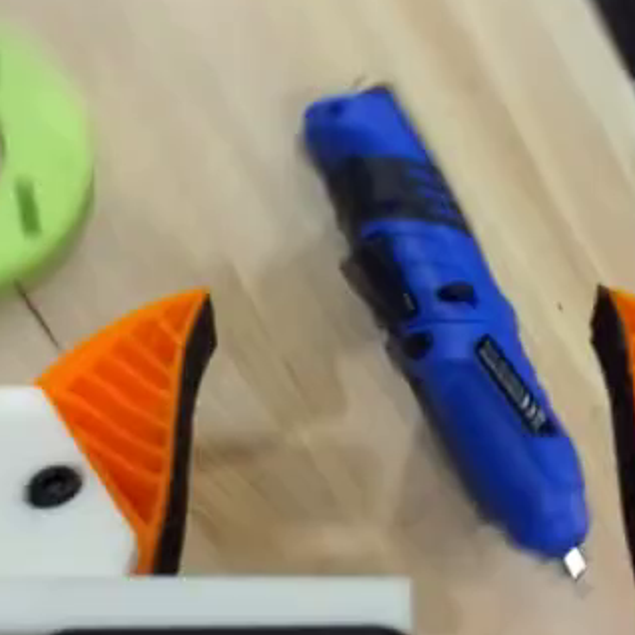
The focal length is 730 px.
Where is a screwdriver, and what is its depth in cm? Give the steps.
Pixel: (442, 358)
Endpoints: (328, 97), (566, 554)
Size in pixels = sqrt((566 - 328)**2 + (554 - 97)**2) = 515 px
True size ~ 20.3 cm
Distance = focal length * true size / size in pixels = 730 * 20.3 / 515 = 28.8 cm
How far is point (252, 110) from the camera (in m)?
0.31
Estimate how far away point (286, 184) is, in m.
0.31
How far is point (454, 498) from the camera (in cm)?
31.8
